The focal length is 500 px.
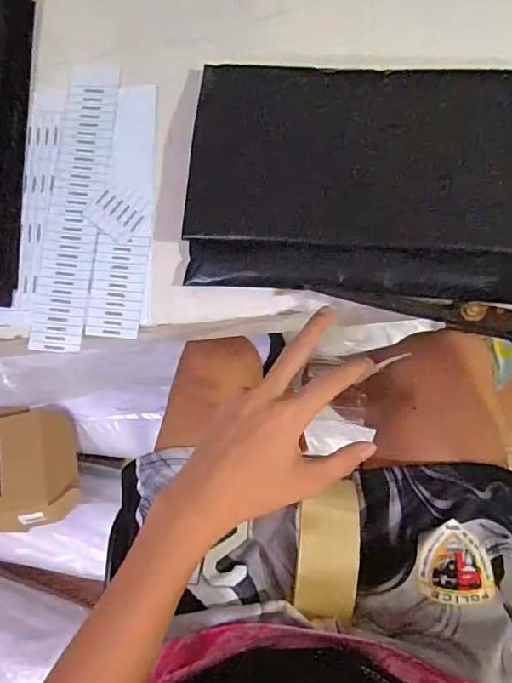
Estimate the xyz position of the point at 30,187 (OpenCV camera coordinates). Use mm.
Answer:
(-194, -129, 437)

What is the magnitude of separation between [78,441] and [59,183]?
76.3cm

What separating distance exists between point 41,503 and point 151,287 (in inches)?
29.79

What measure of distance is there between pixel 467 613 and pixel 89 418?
0.86 meters

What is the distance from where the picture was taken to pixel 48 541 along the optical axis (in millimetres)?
1071

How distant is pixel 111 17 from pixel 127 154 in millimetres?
130

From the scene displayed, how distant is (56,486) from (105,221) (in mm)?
732

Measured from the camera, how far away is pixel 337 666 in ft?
1.22

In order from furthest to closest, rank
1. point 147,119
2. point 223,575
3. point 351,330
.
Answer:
1. point 351,330
2. point 147,119
3. point 223,575

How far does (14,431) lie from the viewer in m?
0.99

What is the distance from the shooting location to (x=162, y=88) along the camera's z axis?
456 millimetres

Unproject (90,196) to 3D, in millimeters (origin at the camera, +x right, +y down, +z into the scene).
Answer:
(-142, -120, 436)

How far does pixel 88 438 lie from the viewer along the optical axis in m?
1.08

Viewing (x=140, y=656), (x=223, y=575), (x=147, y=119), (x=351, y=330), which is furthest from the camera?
(x=351, y=330)

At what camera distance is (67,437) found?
1.00 m

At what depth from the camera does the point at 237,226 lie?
1.344ft

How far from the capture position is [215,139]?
417mm

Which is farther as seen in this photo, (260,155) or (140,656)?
(260,155)

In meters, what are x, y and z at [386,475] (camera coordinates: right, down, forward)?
(0.117, 0.123, 0.448)

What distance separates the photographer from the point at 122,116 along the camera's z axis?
0.45m

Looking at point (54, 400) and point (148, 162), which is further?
point (54, 400)

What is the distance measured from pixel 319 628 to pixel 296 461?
17.3cm

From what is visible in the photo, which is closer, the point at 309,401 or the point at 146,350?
the point at 309,401
